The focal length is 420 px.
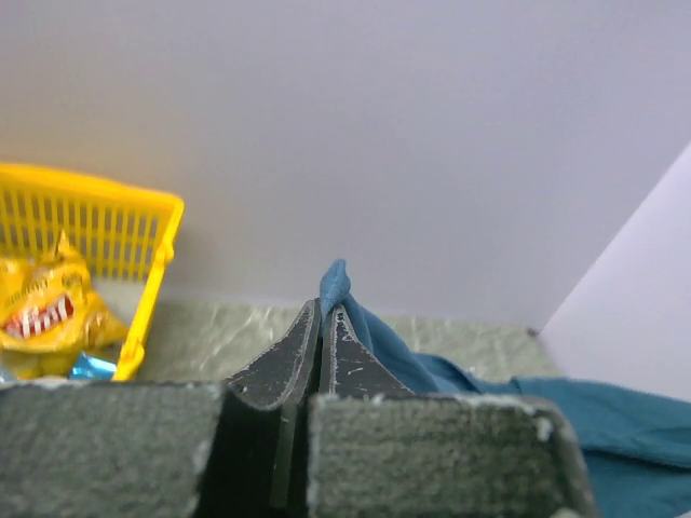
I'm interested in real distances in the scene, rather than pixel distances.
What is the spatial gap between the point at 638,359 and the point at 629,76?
0.541m

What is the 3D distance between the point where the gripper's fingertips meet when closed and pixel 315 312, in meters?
0.017

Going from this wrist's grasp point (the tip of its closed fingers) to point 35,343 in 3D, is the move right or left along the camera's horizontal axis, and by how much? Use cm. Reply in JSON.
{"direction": "left", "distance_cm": 36.5}

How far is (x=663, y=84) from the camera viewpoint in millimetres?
713

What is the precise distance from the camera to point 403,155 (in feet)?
2.338

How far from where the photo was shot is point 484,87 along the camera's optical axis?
0.663 meters

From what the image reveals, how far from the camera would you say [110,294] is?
2.058ft

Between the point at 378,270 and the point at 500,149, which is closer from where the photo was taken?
the point at 500,149

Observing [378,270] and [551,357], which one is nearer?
[378,270]

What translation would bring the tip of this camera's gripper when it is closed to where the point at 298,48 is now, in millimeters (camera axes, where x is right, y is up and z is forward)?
(-56, 311, 427)

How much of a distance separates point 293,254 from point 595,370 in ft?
2.338

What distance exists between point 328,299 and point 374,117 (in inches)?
22.55

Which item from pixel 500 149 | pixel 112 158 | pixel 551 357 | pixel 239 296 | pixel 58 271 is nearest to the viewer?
pixel 58 271

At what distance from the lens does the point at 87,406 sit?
3.3 centimetres

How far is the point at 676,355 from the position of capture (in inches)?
30.69

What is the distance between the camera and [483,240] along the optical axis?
0.867 metres

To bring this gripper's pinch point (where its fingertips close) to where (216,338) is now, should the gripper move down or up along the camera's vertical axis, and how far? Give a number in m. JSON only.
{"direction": "down", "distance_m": 0.118}

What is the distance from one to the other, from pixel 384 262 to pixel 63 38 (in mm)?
614

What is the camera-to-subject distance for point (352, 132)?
26.34 inches

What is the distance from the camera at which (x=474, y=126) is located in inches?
27.64

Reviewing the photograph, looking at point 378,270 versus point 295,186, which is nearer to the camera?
point 295,186

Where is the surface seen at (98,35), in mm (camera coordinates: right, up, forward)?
(-307, 284, 522)

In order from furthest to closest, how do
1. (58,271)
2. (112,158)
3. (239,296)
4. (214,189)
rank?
(239,296) → (214,189) → (112,158) → (58,271)

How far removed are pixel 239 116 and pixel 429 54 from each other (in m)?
0.293

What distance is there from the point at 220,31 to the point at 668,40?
68.9cm

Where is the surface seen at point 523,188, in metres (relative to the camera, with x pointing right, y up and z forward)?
(0.342, 0.140, 0.802)

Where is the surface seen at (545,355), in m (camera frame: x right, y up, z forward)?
(0.484, -0.225, 1.007)
